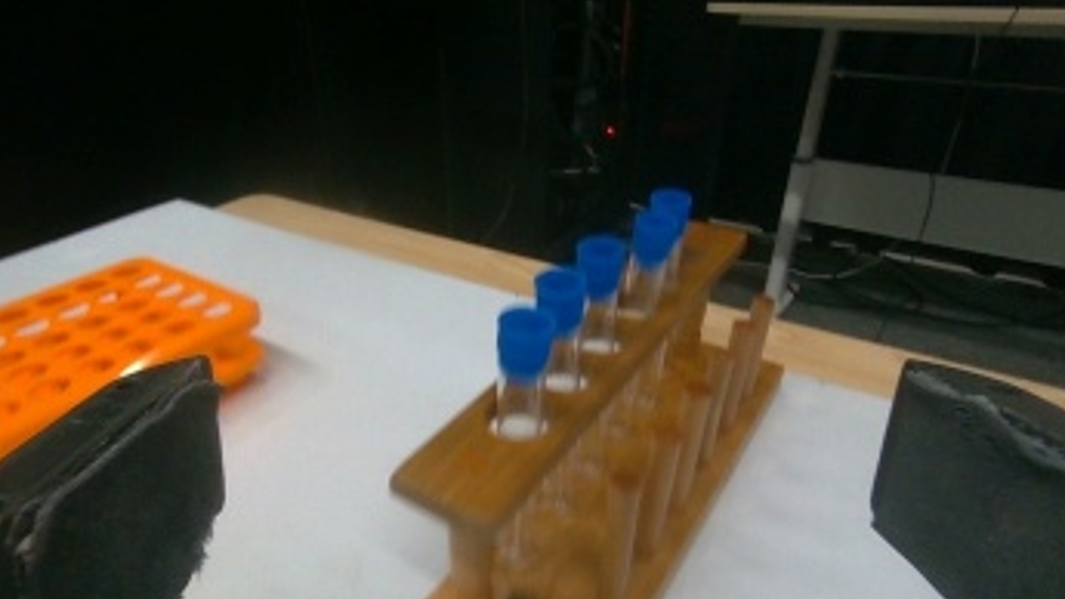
1. how big is the blue cap at <526, 322> lengthwise
~2.1 cm.
2. From this photo, how wide is the blue cap at <526, 322>?
~1.5 cm.
3. distance from camera to the blue cap at <526, 322>?
~19.6 cm.
